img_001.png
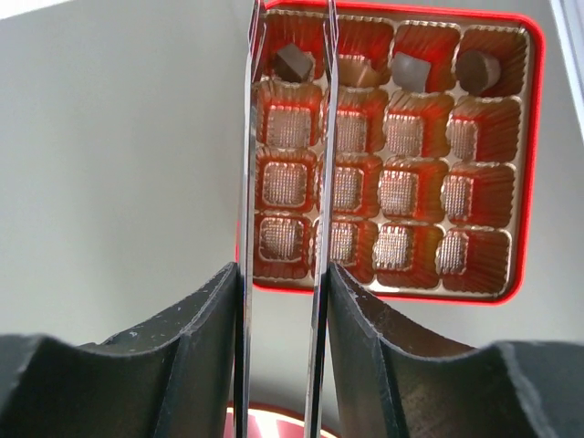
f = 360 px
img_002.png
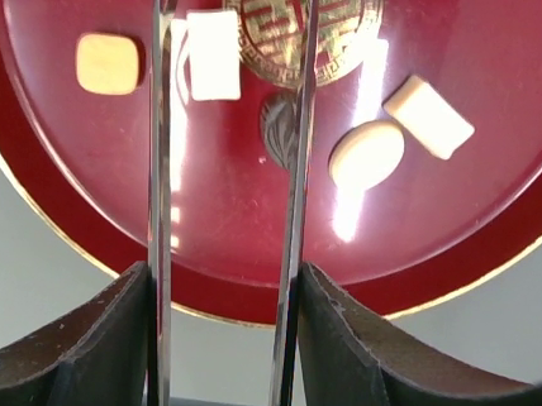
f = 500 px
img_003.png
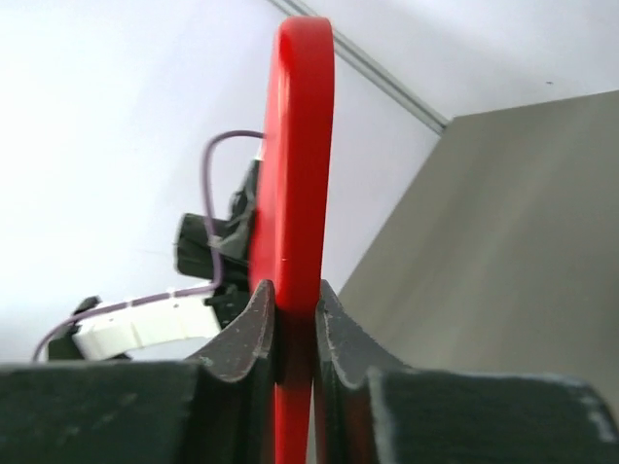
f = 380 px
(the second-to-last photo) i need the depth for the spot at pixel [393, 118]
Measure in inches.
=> The camera is 9.4 inches from the spot at pixel [393, 118].
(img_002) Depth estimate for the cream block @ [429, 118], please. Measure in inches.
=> Depth: 8.9 inches.
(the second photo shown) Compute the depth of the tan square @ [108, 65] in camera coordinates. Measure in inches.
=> It's about 8.5 inches away.
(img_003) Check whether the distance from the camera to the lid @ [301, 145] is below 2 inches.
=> No.
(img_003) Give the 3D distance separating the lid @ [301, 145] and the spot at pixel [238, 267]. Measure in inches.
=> About 14.6 inches apart.
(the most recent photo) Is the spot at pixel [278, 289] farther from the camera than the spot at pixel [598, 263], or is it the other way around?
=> It would be the spot at pixel [598, 263].
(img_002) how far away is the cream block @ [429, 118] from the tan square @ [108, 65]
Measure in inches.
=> Somewhere around 5.7 inches.
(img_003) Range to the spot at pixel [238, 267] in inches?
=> 17.7 inches.
